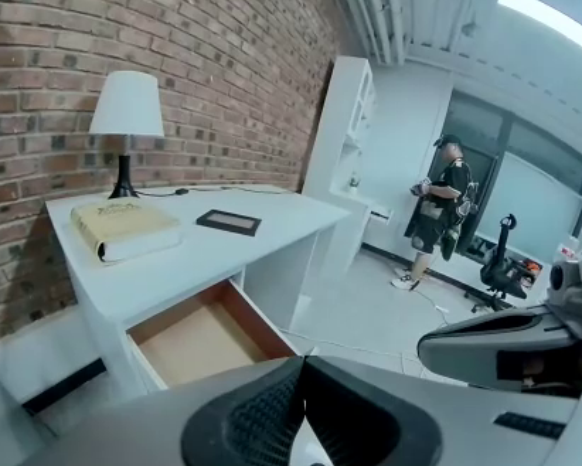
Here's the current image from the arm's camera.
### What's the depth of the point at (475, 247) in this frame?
2.71 meters

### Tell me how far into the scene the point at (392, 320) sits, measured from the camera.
1.52 meters

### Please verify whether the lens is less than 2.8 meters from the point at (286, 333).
yes

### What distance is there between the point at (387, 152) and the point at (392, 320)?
2.17 meters

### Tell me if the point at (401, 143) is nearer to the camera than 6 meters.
yes

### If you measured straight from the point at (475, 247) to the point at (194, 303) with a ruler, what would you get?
3.82 meters

